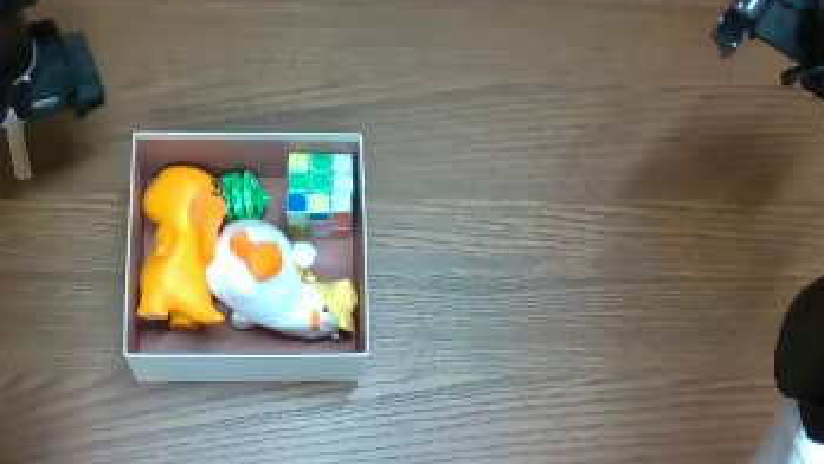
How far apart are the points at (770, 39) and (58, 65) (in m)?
0.520
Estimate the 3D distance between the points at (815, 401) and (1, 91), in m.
0.584
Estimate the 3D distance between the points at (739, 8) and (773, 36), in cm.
3.9
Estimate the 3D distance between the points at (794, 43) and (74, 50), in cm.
53.5
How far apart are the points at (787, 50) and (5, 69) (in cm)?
55.0
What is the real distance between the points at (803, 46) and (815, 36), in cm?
1.7
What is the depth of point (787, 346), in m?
0.588
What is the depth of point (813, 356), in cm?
55.3
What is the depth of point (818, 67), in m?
0.740
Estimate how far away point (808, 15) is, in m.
0.730
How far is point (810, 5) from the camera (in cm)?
73.1
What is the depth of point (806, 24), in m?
0.733
